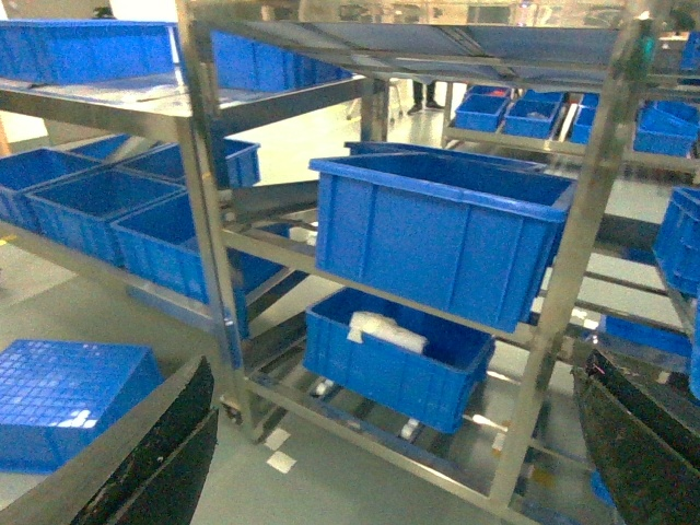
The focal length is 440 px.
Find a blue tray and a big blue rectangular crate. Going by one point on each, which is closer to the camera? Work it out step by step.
Blue tray: pixel (467, 229), depth ≈ 56.6 cm
Big blue rectangular crate: pixel (429, 385), depth ≈ 96.1 cm
Compare the depths: 56.6 < 96.1
Answer: blue tray
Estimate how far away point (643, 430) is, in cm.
7.7
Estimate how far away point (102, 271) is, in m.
1.339
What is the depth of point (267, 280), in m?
1.282
